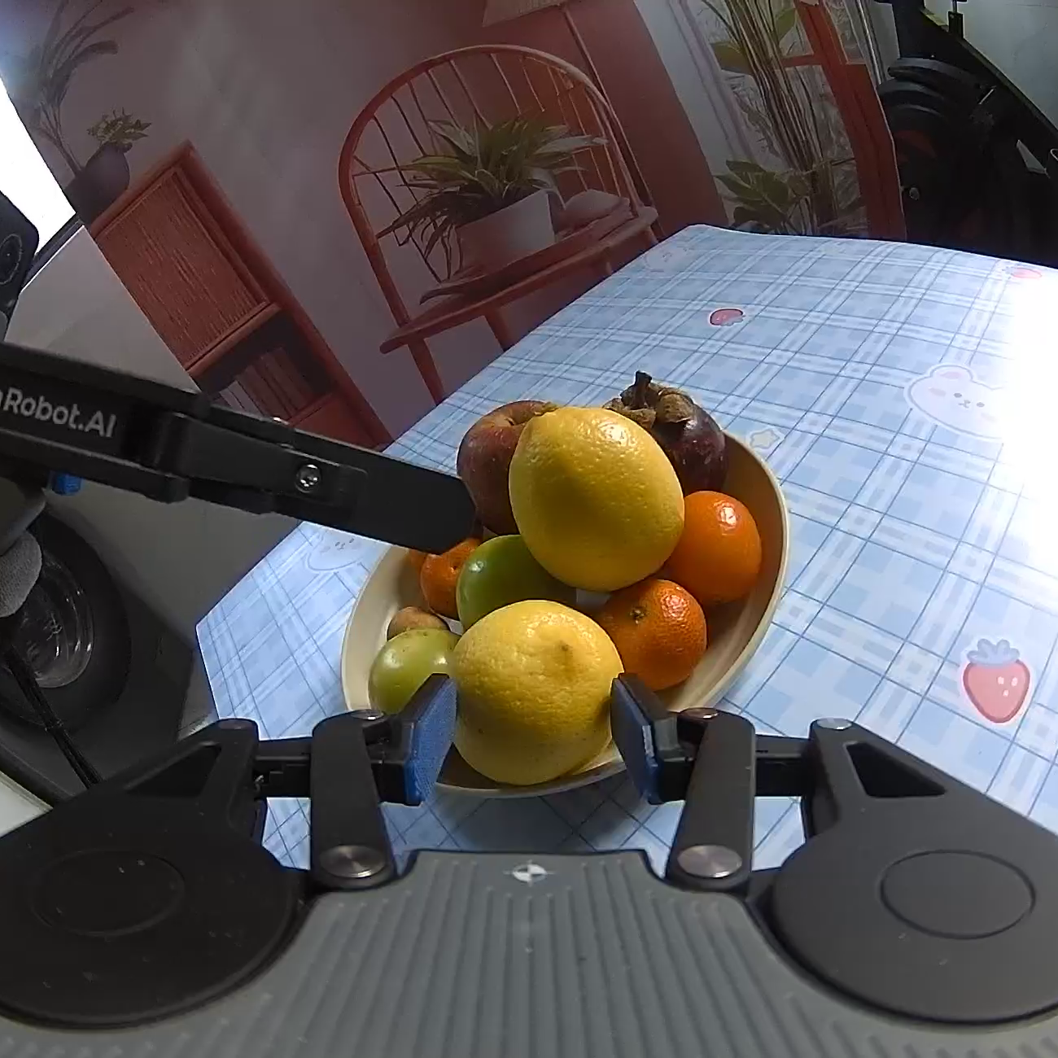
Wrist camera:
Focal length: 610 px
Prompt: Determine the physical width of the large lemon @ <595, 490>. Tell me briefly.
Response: The width of the large lemon @ <595, 490> is 5.2 cm.

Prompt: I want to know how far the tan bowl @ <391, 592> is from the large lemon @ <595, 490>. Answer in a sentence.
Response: A straight line from the tan bowl @ <391, 592> to the large lemon @ <595, 490> would be 13.6 cm long.

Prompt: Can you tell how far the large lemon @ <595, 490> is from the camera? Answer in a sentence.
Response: Looking through the camera, the large lemon @ <595, 490> is about 17.9 cm away.

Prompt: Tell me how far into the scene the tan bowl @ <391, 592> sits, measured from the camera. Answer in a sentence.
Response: In this image, the depth of the tan bowl @ <391, 592> is roughly 27.9 cm.

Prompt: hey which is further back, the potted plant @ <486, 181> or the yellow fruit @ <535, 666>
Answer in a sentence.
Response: Given the potted plant @ <486, 181> and the yellow fruit @ <535, 666>, the farther one from the lens is the potted plant.

